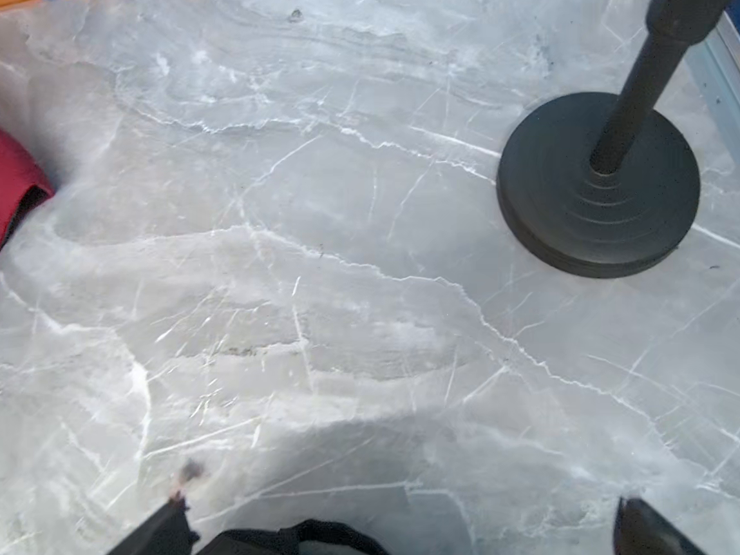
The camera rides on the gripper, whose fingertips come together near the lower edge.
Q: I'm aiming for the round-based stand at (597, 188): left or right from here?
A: right
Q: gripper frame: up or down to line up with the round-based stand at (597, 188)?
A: up
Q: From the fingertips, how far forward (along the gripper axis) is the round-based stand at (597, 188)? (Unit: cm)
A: about 18.1 cm
